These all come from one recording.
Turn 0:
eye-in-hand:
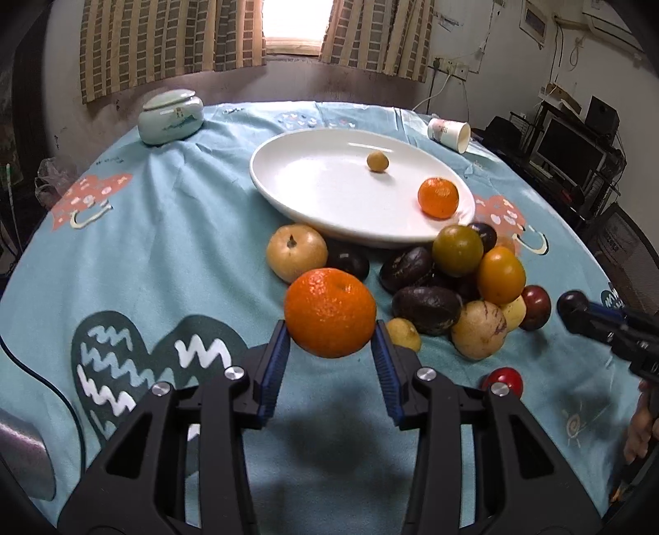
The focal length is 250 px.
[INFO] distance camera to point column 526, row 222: 0.297 metres
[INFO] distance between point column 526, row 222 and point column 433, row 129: 0.292 metres
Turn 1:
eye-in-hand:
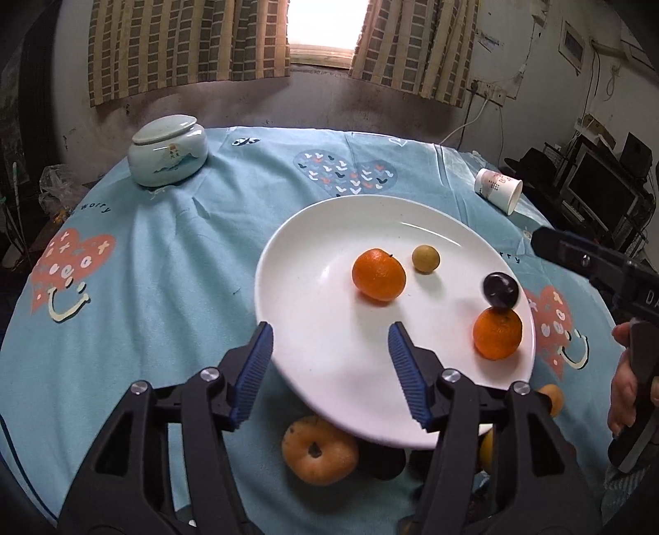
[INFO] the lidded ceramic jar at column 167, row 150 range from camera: 0.270 metres
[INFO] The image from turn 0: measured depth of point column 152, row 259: 0.178 metres
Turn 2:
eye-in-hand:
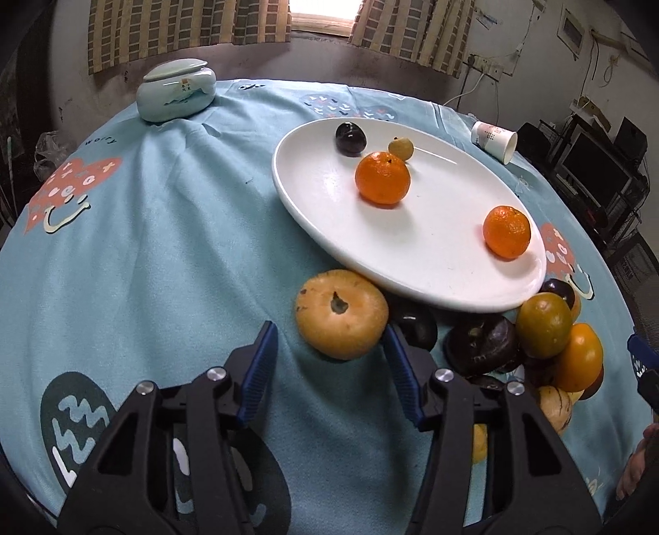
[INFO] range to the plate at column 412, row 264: 0.164 metres
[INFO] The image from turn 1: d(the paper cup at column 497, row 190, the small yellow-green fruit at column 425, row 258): 0.271 metres
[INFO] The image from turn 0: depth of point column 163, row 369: 0.122 metres
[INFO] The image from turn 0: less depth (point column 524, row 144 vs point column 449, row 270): point column 449, row 270
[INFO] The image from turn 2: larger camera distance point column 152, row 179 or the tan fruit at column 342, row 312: point column 152, row 179
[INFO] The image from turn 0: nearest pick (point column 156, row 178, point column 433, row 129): point column 156, row 178
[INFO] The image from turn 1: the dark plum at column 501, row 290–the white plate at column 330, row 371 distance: 0.143 metres
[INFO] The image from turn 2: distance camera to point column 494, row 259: 0.183 metres
